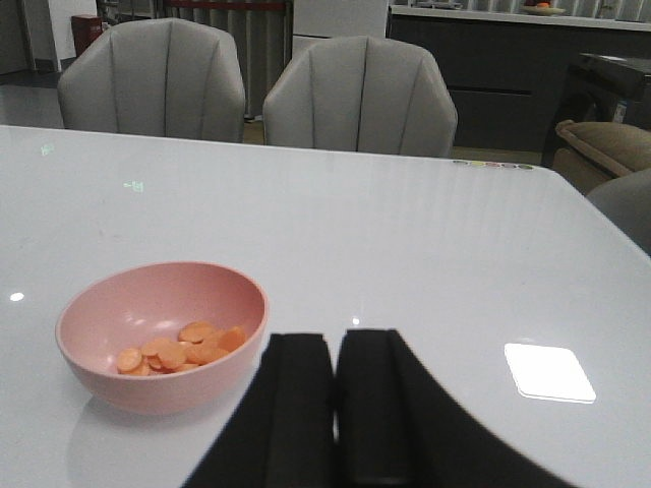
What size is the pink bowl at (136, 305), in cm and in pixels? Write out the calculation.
Actual size ≈ 12.0 cm
Edge pixels: (56, 338), (260, 338)
Size in the image = 260 - 56 = 204 px
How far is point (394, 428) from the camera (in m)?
0.086
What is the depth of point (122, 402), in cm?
29.2
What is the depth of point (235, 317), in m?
0.387
